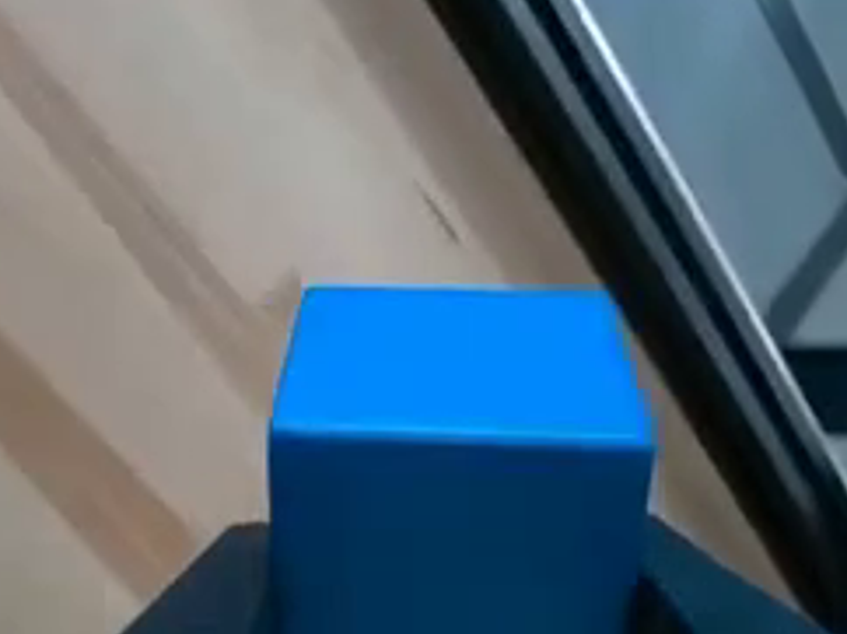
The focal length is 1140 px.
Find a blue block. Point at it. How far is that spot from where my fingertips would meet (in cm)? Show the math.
Where the fingertips would meet: pixel (434, 570), depth ≈ 10.9 cm
Blue block: pixel (460, 422), depth ≈ 8.9 cm
Ahead = object depth - fingertip depth = 8.9 - 10.9 = -2.0 cm
Right of the fingertips ≈ 0.0 cm
Down from the fingertips ≈ -1.5 cm
Distance = √(ahead² + right² + down²) = √((-2.0)² + 0.0² + (-1.5)²) = 2.5 cm
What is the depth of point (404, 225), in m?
0.262
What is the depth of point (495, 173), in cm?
27.8
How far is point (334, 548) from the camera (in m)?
0.093
